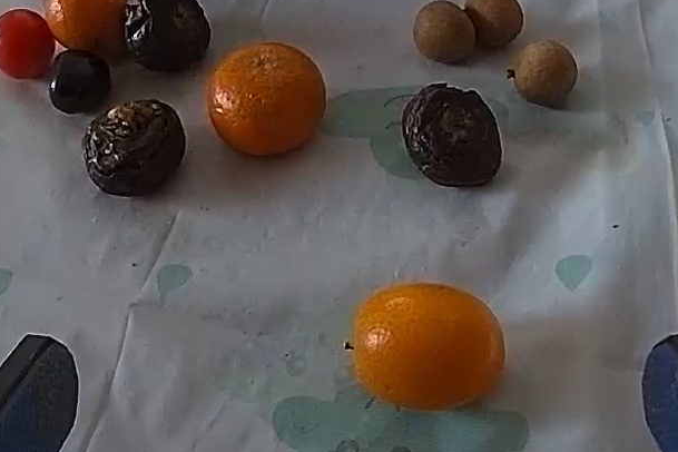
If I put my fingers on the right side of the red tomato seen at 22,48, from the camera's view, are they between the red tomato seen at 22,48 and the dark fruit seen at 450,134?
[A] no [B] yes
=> B
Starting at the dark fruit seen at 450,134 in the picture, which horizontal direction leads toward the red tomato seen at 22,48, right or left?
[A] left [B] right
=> A
